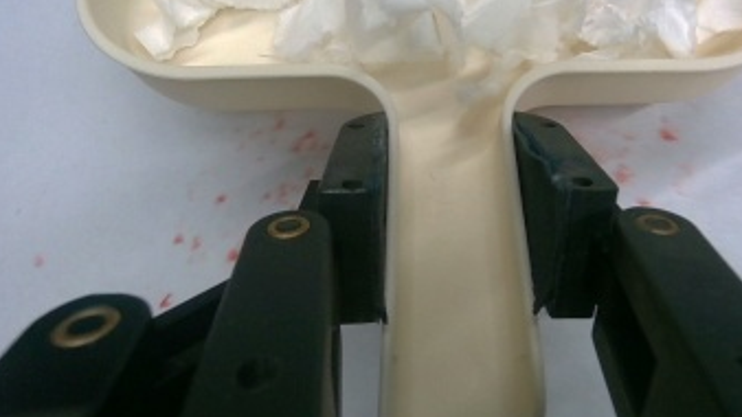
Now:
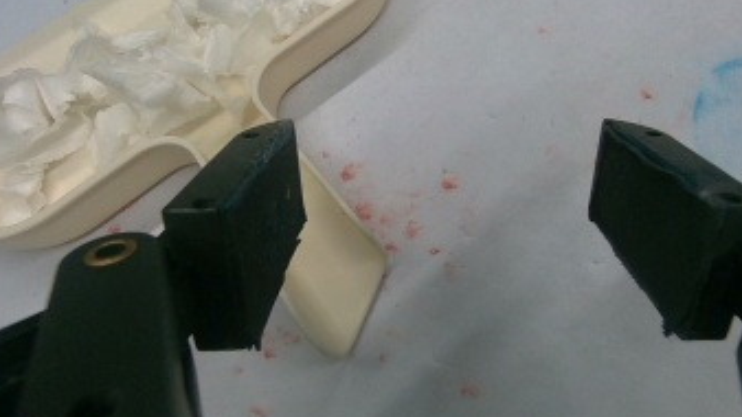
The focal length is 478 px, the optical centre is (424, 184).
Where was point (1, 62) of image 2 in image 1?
out of view
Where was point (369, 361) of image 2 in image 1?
hidden
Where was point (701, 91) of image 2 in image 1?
out of view
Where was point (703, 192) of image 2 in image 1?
on the gripper
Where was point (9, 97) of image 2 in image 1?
out of view
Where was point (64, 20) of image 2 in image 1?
out of view
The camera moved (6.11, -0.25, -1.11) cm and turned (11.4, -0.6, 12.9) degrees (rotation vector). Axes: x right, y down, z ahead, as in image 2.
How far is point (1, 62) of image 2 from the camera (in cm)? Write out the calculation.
In image 1: out of view, so can't triangulate
Estimated depth ~ 19.3 cm
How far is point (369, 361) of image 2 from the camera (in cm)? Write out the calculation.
In image 1: hidden, so can't triangulate
Estimated depth ~ 13.0 cm
